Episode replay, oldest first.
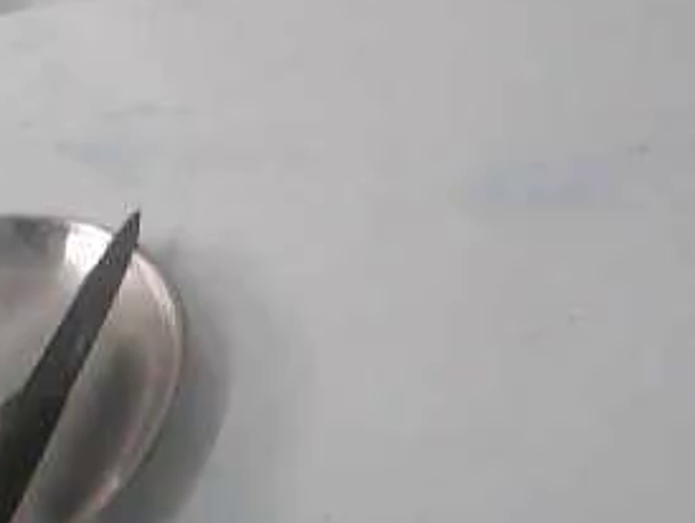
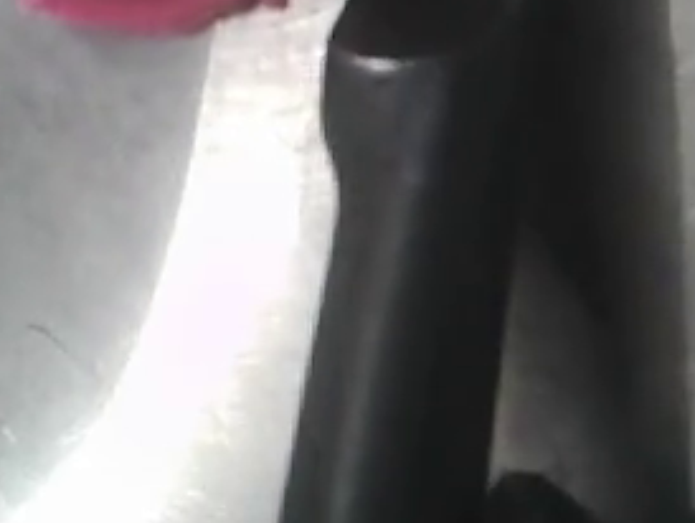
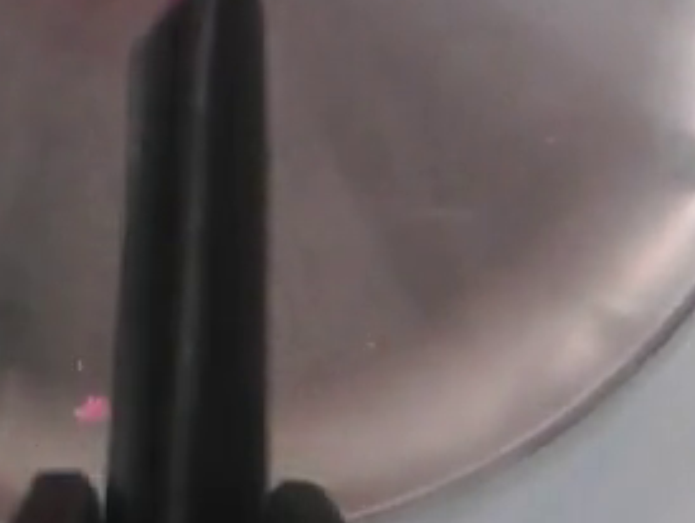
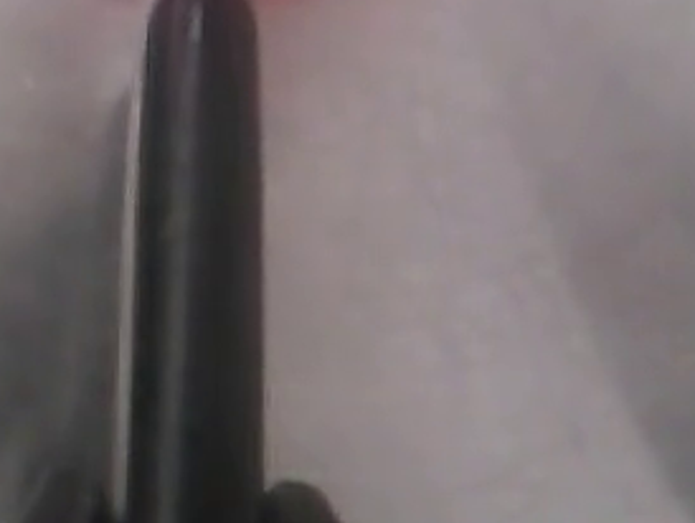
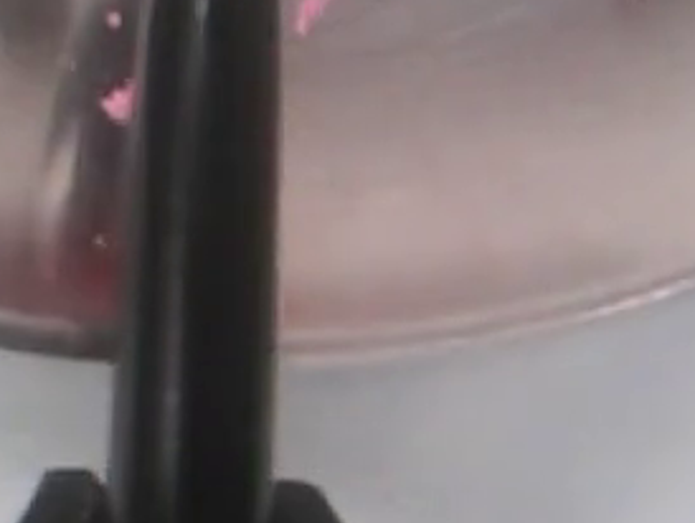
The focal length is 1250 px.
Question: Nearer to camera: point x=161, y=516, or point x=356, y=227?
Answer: Point x=161, y=516.

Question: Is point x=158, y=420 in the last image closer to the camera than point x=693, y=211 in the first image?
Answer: Yes.

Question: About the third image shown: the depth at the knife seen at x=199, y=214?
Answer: ~0.120 m.

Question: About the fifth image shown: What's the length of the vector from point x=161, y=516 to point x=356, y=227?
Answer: ~0.043 m.

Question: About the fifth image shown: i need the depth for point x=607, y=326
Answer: ~0.145 m.

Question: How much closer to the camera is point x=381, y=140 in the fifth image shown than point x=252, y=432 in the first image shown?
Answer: 0.257 m.

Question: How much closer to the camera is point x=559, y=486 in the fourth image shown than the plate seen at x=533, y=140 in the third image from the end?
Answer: 0.103 m.

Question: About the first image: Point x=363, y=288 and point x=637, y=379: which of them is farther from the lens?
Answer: Point x=363, y=288.

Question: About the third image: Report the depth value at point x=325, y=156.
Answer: ~0.234 m.

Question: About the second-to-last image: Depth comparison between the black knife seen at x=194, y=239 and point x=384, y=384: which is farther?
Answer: Point x=384, y=384.

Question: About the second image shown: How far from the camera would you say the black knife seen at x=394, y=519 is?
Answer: ~0.095 m.

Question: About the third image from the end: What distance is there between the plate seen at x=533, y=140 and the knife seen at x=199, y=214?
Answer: ~0.137 m.

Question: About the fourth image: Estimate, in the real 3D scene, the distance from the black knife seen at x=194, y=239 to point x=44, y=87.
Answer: ~0.033 m.

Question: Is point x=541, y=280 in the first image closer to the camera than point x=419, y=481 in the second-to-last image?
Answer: No.

